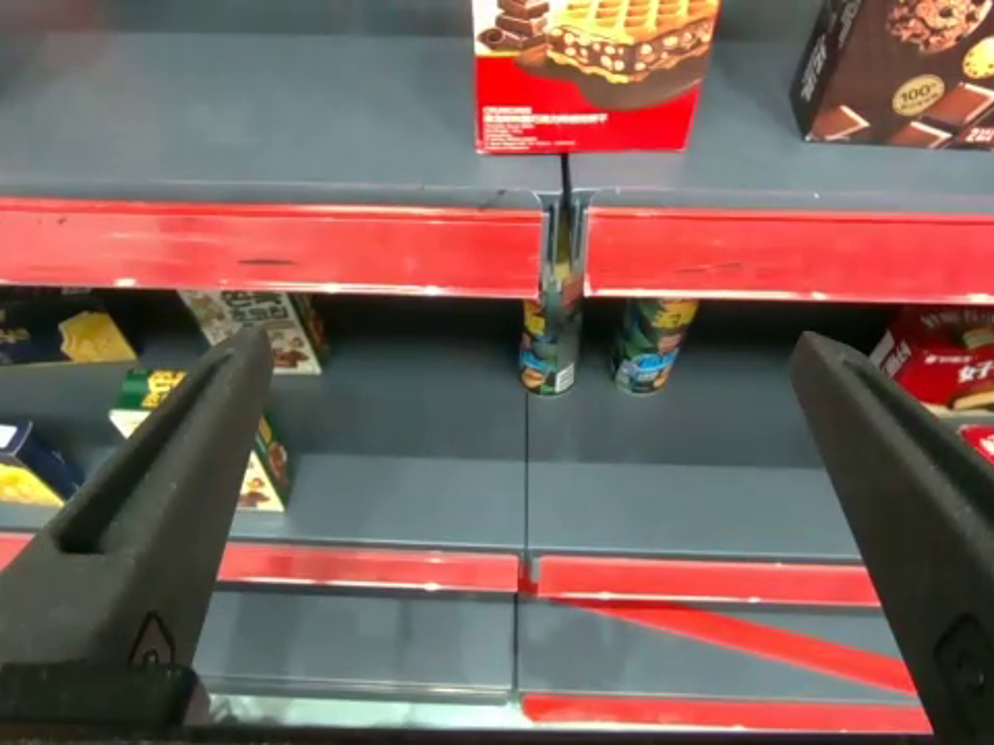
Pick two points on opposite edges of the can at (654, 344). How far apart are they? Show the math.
Actual size ~ 6.3 cm
Edge pixels: (617, 334), (677, 350)
Size in pixels = sqrt((677 - 617)**2 + (350 - 334)**2) = 62 px
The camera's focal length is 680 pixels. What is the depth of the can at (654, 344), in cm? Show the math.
Depth = focal length * actual size / size in pixels = 680 * 6.3 / 62 = 69.1 cm
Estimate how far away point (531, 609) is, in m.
1.026
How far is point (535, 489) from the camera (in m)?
0.687
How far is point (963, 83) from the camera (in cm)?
30.4
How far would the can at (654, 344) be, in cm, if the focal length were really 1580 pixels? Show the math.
Depth = focal length * actual size / size in pixels = 1580 * 6.3 / 62 = 160.5 cm
